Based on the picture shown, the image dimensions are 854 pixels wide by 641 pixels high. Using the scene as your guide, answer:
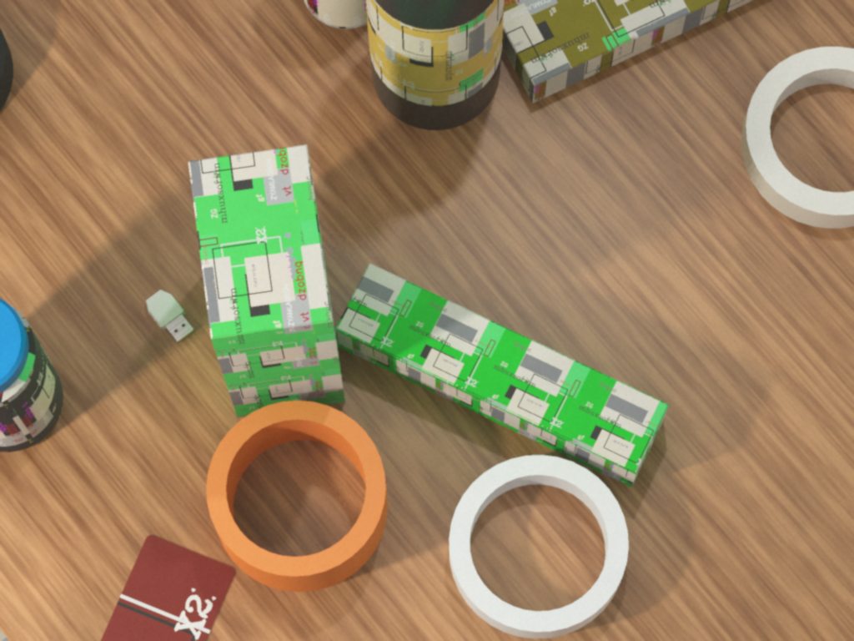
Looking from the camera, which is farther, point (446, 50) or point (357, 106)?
point (357, 106)

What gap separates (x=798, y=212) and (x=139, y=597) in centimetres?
43.3

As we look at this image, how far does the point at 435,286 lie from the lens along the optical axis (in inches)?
56.36

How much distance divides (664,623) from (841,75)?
13.26 inches

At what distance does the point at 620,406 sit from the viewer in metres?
1.371

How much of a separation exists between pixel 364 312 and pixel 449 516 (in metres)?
0.124

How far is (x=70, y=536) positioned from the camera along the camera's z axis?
4.568 ft

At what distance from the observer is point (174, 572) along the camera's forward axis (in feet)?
4.545

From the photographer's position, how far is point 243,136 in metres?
1.458

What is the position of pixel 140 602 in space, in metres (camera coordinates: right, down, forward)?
(-0.159, 0.156, 1.381)

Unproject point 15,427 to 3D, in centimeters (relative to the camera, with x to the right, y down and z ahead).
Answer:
(-22.4, 5.8, 135.6)

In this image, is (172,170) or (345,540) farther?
(172,170)

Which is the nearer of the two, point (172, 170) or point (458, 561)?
point (458, 561)

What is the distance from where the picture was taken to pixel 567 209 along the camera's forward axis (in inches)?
56.84

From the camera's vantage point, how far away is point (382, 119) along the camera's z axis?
57.50 inches

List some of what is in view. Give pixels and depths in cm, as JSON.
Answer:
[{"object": "plug", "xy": [169, 315], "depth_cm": 142.0}, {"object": "box", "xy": [500, 375], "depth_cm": 137.6}]

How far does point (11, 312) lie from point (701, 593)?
0.409 m

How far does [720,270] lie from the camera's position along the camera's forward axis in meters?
1.433
